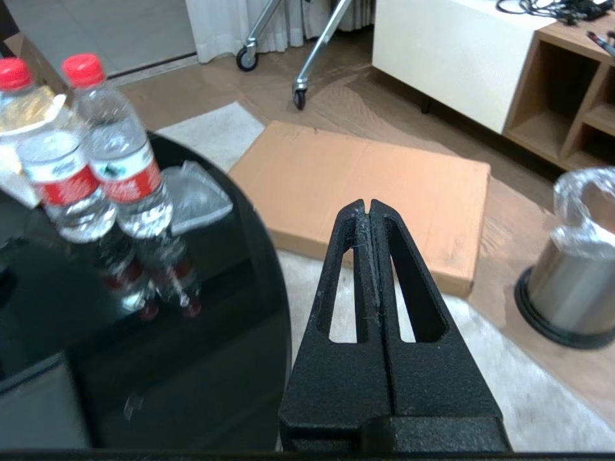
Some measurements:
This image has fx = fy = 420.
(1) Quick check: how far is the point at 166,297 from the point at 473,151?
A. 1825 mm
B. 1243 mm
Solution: B. 1243 mm
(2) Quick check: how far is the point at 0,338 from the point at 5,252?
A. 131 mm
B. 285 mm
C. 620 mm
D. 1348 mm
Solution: A. 131 mm
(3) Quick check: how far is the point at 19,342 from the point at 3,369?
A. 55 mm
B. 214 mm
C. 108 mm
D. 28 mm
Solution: D. 28 mm
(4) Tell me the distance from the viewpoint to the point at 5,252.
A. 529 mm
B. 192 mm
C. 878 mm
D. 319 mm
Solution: A. 529 mm
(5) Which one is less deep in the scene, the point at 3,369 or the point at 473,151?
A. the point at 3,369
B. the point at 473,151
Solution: A. the point at 3,369
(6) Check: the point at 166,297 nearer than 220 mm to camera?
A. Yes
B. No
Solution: B. No
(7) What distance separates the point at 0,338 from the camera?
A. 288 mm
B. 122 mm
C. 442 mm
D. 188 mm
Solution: C. 442 mm
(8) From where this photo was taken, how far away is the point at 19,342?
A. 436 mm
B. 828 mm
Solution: A. 436 mm
